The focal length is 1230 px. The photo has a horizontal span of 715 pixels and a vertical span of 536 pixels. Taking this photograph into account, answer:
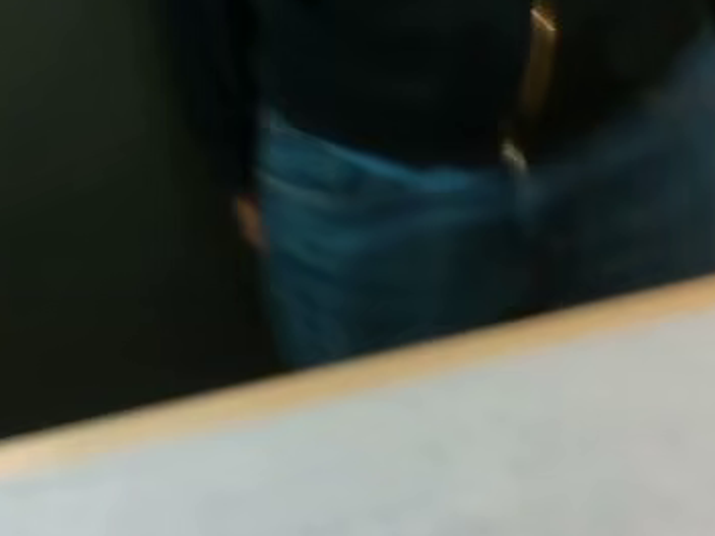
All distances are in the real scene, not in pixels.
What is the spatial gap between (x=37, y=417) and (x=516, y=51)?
24.98 inches

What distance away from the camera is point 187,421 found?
0.852m

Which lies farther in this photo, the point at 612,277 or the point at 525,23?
the point at 612,277

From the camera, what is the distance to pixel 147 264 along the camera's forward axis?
117.0cm

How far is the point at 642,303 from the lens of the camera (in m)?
0.897

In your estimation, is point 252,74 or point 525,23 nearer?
point 525,23

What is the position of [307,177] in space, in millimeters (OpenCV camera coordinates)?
(-38, -68, 944)

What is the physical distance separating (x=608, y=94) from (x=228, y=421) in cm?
35.9

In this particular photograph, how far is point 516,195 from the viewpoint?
0.935 meters

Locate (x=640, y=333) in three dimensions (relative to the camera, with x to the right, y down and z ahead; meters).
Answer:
(0.194, 0.046, 0.863)

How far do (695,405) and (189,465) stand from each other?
1.057 feet

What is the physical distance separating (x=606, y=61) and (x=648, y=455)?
0.305 m

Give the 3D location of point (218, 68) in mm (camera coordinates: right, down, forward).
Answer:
(-106, -151, 954)

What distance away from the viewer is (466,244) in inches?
37.06

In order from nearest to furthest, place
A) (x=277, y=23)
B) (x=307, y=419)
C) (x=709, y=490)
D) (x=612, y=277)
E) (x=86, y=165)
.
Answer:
1. (x=709, y=490)
2. (x=307, y=419)
3. (x=277, y=23)
4. (x=612, y=277)
5. (x=86, y=165)

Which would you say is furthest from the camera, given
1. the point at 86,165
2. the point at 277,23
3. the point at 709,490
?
the point at 86,165

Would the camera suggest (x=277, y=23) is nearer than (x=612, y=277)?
Yes

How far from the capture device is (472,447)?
76.9 cm

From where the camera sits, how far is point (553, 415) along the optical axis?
0.788 meters

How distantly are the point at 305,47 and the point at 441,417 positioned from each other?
28.5 centimetres

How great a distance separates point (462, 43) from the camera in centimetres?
87.2

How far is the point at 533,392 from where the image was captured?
2.673 ft

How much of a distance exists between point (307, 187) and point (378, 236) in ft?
0.217
